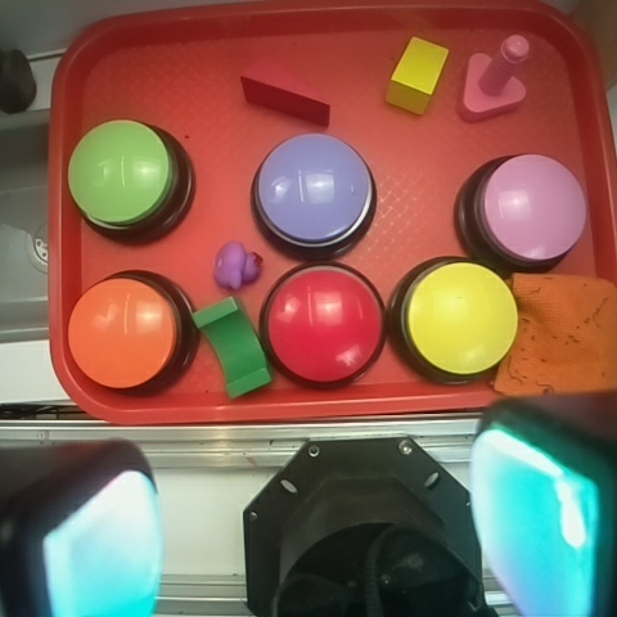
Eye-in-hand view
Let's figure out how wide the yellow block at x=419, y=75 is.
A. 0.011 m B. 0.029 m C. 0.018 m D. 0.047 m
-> B
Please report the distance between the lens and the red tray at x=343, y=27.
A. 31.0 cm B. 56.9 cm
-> A
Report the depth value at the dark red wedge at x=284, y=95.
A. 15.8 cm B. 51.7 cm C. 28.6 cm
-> C
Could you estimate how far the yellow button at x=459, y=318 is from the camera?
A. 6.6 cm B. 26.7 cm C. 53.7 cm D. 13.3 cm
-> B
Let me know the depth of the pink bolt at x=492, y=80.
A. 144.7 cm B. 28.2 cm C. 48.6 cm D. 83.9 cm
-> B
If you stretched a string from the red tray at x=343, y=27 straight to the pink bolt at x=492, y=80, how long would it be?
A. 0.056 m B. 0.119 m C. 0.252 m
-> B
